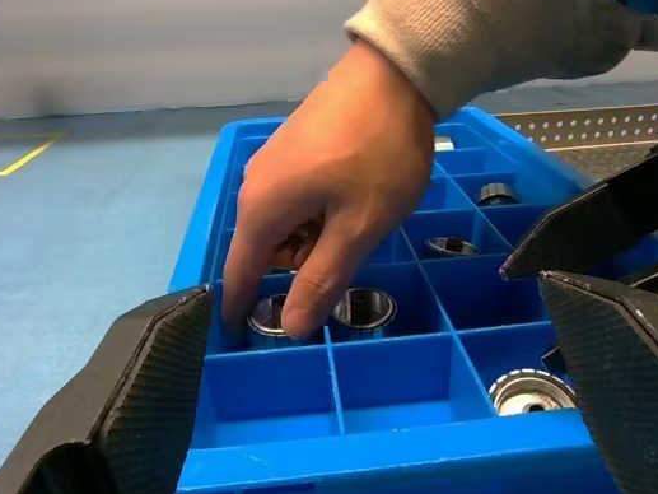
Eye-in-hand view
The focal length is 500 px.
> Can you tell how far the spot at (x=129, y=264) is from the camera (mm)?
Roughly 362 millimetres from the viewpoint.
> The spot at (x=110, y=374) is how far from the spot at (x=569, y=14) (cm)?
Estimated: 19.9 centimetres.
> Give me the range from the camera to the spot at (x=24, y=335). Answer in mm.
293 millimetres or so.
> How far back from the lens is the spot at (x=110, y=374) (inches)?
It's about 2.7 inches away.
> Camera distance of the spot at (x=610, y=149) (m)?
It's roughly 0.523 metres from the lens.
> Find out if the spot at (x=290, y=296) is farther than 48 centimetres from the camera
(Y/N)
N
